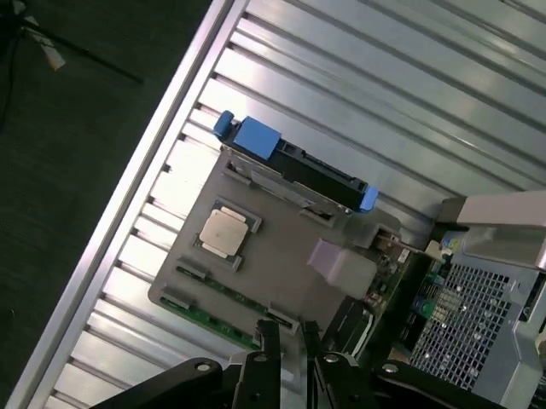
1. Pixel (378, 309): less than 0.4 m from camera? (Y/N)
Y
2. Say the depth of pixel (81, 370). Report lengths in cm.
About 37.0 cm from the camera.
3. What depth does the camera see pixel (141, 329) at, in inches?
Close to 14.7 in.
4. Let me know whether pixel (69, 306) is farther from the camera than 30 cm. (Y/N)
Y
